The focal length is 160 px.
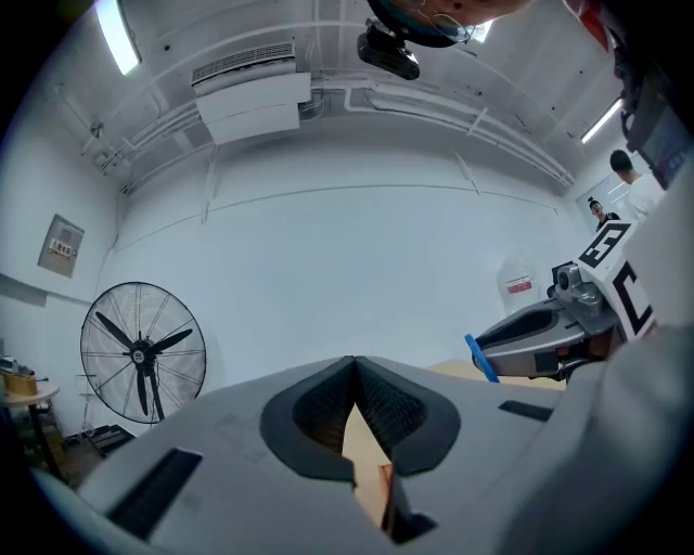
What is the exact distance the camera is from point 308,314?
89.9 cm

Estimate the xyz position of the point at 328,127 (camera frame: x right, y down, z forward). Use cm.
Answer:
(-26.4, -168.3, 144.7)

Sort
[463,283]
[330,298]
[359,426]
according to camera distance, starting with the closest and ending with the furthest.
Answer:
[359,426]
[330,298]
[463,283]

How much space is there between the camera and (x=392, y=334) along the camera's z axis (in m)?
0.908

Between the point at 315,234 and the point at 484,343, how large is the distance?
103.9 cm

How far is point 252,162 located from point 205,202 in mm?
573

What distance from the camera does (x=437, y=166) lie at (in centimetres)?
139.4

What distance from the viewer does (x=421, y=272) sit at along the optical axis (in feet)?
3.388

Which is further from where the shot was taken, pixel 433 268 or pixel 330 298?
pixel 433 268

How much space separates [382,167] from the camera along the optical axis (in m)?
1.289

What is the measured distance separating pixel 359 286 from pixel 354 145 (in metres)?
1.407

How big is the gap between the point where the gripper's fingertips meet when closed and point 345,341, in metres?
0.826

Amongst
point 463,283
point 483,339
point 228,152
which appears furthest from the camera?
point 228,152

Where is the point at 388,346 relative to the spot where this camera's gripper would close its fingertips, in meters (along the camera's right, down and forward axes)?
(0.205, 0.343, 0.777)

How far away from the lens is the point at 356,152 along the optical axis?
1326 millimetres

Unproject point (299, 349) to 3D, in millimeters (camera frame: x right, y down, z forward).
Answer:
(-286, 401, 842)

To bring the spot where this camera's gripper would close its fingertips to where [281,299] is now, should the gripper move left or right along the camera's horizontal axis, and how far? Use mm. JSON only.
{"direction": "left", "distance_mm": 417}

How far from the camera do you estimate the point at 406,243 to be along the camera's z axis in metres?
1.082

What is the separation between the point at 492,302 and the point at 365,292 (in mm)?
1007

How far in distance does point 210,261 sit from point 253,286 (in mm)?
402

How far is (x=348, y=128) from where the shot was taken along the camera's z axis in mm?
1463

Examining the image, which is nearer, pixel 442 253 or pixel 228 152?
pixel 442 253

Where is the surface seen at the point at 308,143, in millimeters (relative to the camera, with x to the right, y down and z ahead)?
(-425, -1322, 1326)

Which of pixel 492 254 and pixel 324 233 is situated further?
pixel 492 254

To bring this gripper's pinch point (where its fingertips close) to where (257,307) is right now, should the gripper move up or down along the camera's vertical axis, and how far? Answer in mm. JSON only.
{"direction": "down", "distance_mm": 124}

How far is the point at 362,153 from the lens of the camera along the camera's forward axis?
4.362ft

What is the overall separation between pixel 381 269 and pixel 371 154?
116.3 centimetres
